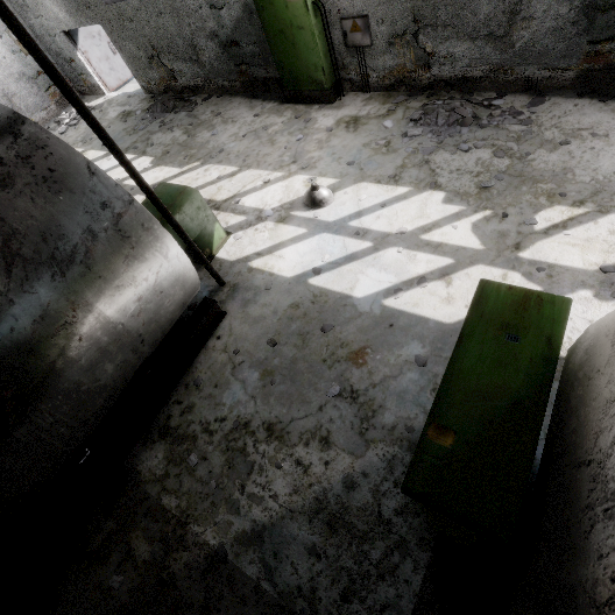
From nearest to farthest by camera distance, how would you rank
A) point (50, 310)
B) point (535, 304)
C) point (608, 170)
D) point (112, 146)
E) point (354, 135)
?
point (535, 304), point (50, 310), point (112, 146), point (608, 170), point (354, 135)

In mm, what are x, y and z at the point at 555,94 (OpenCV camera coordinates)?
(4575, -3936, 6693)

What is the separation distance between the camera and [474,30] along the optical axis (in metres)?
6.60

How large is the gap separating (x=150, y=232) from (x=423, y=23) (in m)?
6.65

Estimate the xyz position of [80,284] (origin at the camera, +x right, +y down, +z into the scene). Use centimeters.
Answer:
(-228, -24, 378)

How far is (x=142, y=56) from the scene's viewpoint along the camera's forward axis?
11316mm

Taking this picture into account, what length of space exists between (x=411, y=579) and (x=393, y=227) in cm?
465

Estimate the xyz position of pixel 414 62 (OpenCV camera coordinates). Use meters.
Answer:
(2.23, -5.14, 7.58)

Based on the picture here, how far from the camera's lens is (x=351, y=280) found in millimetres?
5786

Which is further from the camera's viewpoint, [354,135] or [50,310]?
[354,135]

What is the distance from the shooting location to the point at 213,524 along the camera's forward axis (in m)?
4.46

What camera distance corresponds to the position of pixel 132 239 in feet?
13.4

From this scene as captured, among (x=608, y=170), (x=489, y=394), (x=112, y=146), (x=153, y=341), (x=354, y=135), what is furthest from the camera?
(x=354, y=135)

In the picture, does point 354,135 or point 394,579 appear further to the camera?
point 354,135

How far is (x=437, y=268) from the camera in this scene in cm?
544

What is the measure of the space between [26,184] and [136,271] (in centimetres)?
127

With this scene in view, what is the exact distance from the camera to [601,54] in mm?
6017

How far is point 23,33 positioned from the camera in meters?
3.37

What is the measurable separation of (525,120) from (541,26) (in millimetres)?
1476

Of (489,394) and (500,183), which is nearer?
(489,394)

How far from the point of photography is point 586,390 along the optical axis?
195 cm

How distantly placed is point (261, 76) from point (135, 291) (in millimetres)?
8182

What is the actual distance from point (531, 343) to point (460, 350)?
37cm
